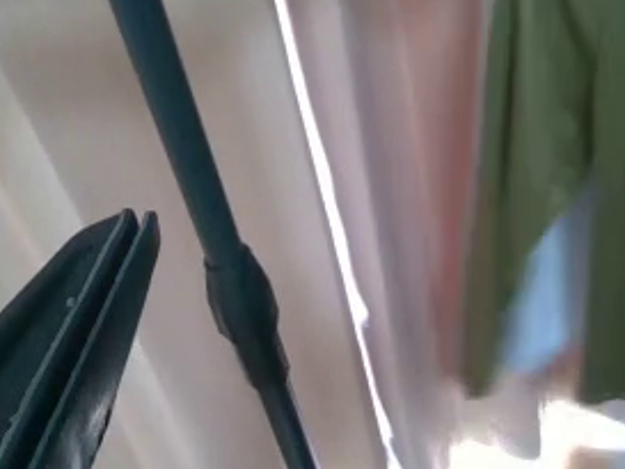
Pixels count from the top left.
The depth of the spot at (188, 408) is 86.2 centimetres.
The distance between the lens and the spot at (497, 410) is 103.0 centimetres.
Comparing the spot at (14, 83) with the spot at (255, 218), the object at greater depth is the spot at (255, 218).
